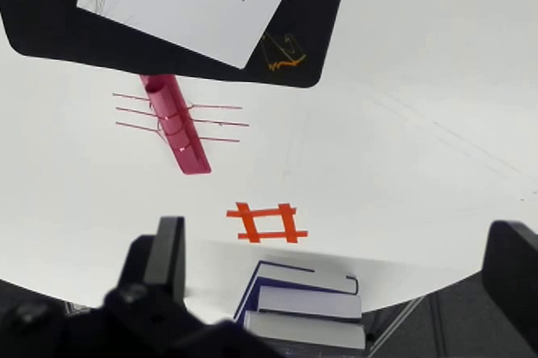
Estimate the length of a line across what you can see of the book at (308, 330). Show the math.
Actual span ~ 21.4 cm
Edges: (244, 322), (364, 337)
Span in pixels = sqrt((364 - 244)**2 + (337 - 322)**2) = 121 px
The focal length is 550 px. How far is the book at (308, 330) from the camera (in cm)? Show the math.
Depth = focal length * actual span / span in pixels = 550 * 21.4 / 121 = 97.3 cm
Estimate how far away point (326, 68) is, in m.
0.653
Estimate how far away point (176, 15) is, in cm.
56.3
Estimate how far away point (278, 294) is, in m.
1.004
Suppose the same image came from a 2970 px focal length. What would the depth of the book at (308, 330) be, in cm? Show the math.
Depth = focal length * actual span / span in pixels = 2970 * 21.4 / 121 = 525.3 cm
